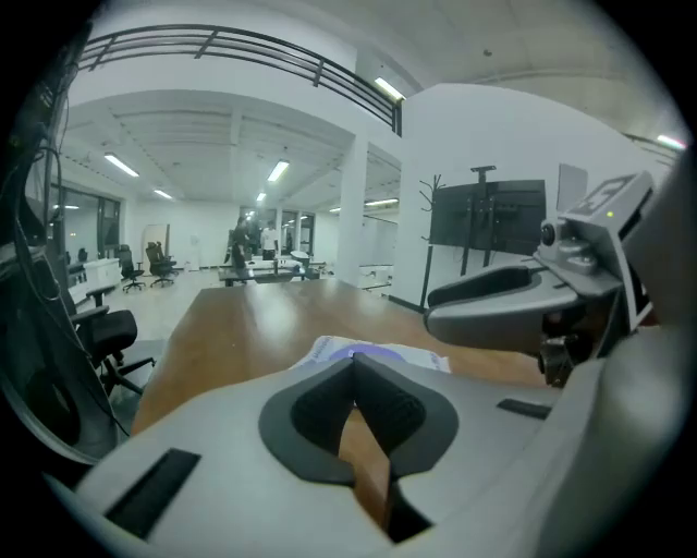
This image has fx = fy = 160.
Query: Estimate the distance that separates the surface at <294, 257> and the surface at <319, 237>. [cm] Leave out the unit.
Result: 123.4
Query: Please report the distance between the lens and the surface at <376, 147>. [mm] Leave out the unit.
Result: 1952
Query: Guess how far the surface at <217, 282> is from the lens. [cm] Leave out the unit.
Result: 350.6
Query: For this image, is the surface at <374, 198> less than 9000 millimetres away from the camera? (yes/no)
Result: yes
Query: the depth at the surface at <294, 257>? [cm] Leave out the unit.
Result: 602.0
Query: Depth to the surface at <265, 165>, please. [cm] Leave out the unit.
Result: 286.1
